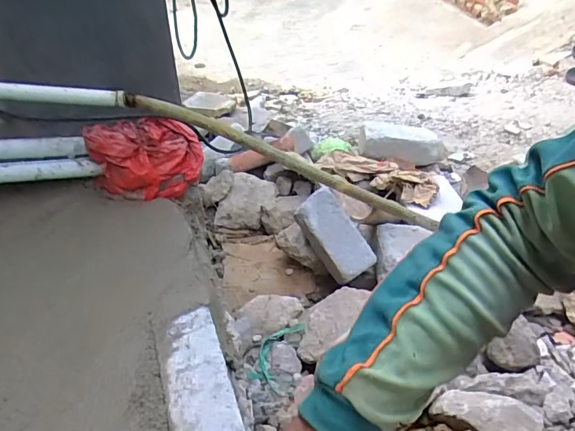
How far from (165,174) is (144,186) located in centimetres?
4.8

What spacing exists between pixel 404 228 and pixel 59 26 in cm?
66.0

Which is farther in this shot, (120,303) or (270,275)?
(270,275)

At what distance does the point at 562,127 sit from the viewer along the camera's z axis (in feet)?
4.911

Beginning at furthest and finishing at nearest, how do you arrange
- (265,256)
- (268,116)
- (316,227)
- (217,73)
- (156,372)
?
(217,73), (268,116), (265,256), (316,227), (156,372)

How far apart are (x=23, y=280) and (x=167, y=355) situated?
27.4 cm

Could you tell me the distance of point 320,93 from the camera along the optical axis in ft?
6.989

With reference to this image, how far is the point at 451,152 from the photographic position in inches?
50.73

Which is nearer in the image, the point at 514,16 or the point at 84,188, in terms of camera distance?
the point at 84,188

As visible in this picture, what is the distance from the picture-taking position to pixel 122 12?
745mm

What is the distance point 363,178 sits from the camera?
101.6 centimetres

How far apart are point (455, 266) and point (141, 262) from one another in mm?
477

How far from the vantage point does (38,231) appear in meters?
0.735

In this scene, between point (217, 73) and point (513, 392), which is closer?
point (513, 392)

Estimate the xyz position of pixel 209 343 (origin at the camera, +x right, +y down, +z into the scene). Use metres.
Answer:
(-0.094, 0.153, 0.553)

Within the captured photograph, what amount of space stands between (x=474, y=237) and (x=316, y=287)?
546mm

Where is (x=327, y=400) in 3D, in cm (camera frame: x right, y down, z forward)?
(2.6, 12.1, 30.2)

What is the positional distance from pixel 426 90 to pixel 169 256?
165.9cm

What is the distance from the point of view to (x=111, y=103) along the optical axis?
2.228ft

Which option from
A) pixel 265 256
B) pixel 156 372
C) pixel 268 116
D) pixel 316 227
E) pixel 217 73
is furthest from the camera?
pixel 217 73

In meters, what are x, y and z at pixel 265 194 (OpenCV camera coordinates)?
(-0.050, -0.048, 1.072)

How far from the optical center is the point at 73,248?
2.308 feet

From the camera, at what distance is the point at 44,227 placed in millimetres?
740
